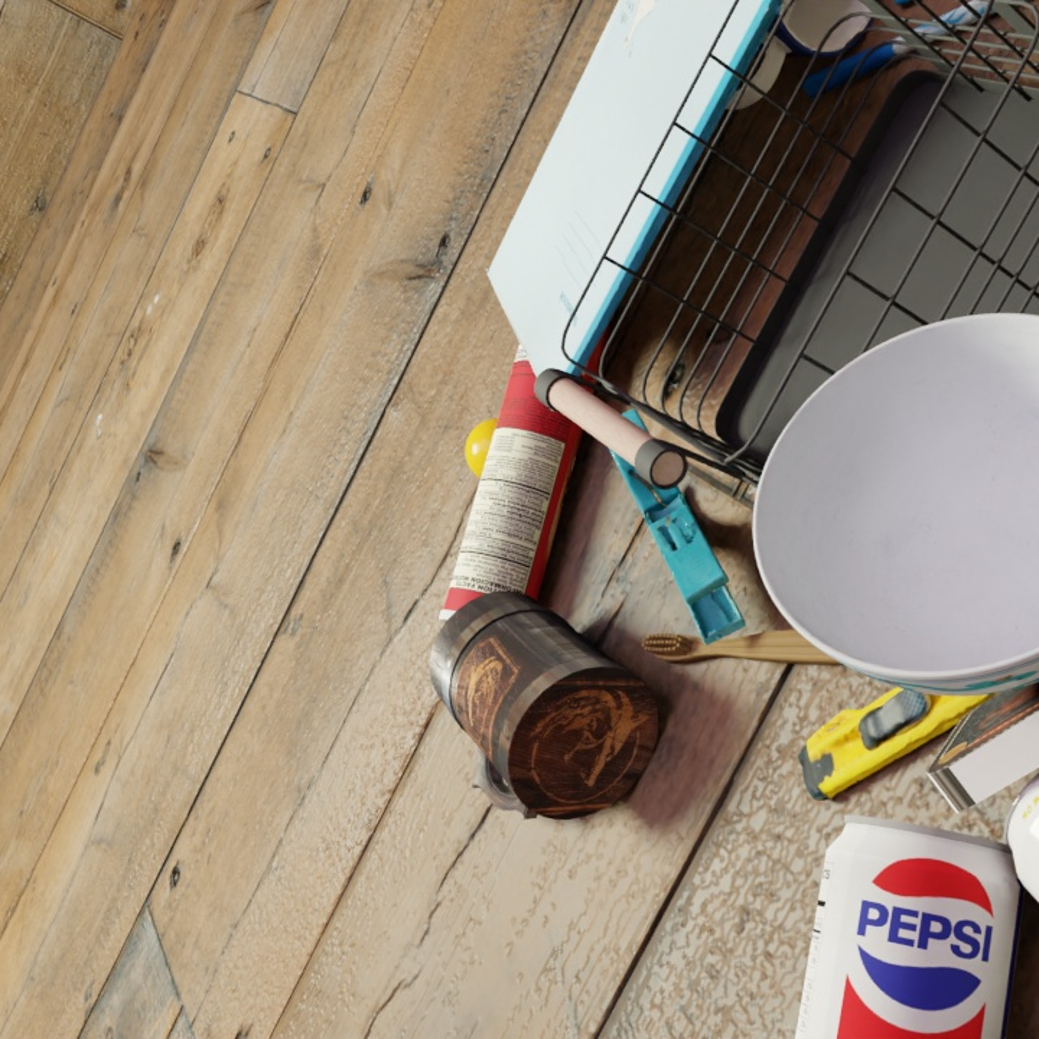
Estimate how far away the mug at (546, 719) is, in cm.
67.2
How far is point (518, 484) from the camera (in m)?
0.744
